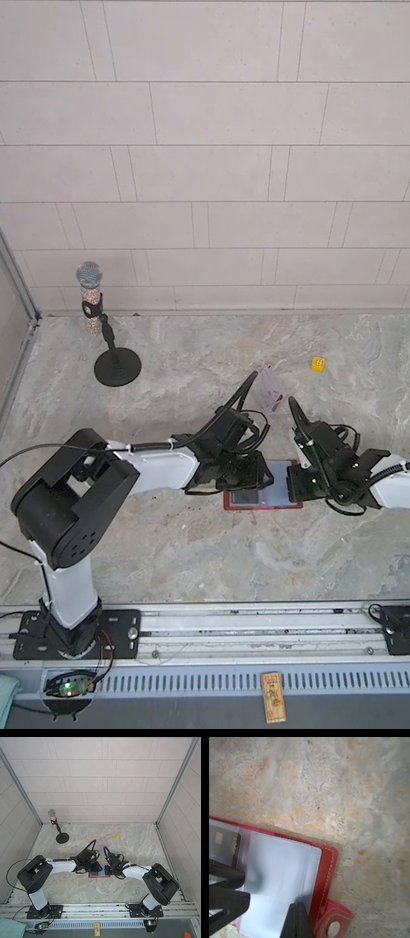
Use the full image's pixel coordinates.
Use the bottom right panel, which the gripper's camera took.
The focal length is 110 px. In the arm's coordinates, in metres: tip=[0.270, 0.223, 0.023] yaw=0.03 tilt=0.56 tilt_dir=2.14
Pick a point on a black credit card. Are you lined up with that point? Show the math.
Black credit card: pixel (223, 842)
Spot straight below the gripper: (298, 903)
Gap right in the picture ≈ -0.085 m
Gap up in the picture ≈ 0.055 m
Picture right, in the arm's axes = (cos(yaw), sin(yaw)) = (cos(0.03), sin(0.03)) = (1.000, 0.030)
Picture up, in the arm's axes = (-sin(yaw), cos(yaw)) = (-0.030, 1.000)
Move = gap right × picture right + gap up × picture up = -0.085 × (1.000, 0.030) + 0.055 × (-0.030, 1.000) = (-0.087, 0.052) m
Goal = tip + move = (0.270, 0.223) + (-0.087, 0.052) = (0.183, 0.275) m
Distance to move = √((-0.087)² + 0.052²) = 0.101 m
Lined up (within 0.02 m)? 0.101 ≥ 0.02, so no
